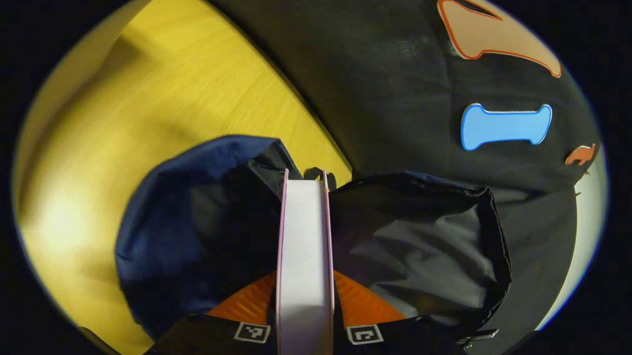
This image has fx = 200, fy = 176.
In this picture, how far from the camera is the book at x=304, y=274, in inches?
3.9in

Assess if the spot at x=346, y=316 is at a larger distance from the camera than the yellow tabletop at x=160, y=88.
no

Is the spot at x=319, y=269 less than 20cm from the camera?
yes

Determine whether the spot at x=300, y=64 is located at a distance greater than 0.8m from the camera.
no

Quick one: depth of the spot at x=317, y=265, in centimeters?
10.6cm

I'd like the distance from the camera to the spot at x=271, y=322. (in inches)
2.7in

